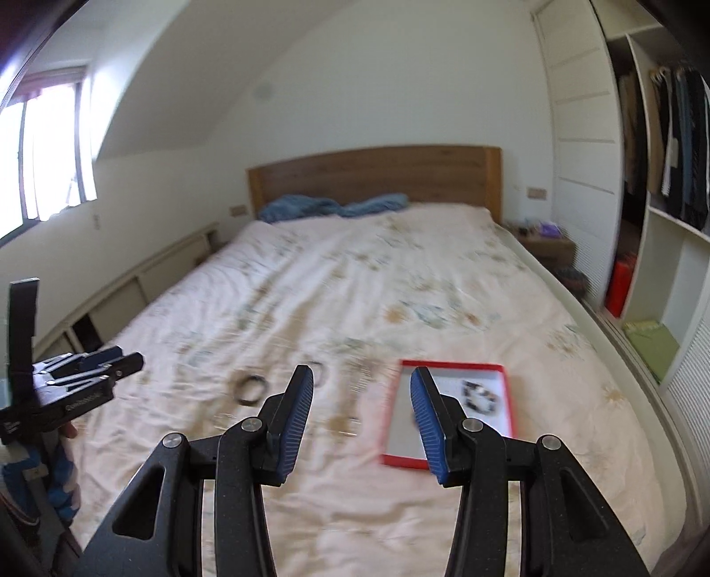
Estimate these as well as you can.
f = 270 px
<question>Depth check: is point 435,273 in front of point 381,391 from the camera's point of view? (Y/N)</question>
<answer>N</answer>
<question>what's the real distance point 381,391 to point 285,102
Round it.</question>
<answer>2.1 m</answer>
<question>distance camera point 448,87
Round it.</question>
<answer>1.4 m</answer>
<question>Where along the depth axis is point 449,129, counting from the camera? Round it.</question>
<answer>1.5 m</answer>
<question>Need depth of point 365,197 from the camera. Round it.</question>
<answer>1.8 m</answer>
<question>Let me know whether point 285,102 is farther from the camera than 0.7 m. (Y/N)</question>
<answer>Y</answer>
